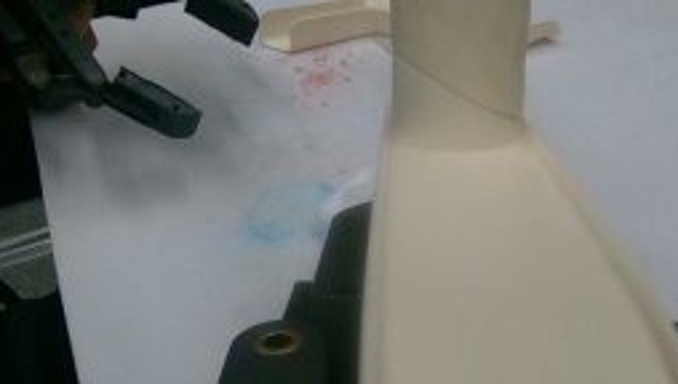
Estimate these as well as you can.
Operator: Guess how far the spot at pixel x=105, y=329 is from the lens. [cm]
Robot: Around 23.4 cm.
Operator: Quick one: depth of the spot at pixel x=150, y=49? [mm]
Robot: Around 433 mm.
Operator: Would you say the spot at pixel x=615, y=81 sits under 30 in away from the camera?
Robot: Yep.
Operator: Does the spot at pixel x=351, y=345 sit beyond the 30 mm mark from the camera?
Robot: Yep.
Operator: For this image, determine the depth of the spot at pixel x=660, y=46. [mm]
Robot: Around 384 mm.
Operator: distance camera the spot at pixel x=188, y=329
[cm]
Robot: Around 23.0 cm.
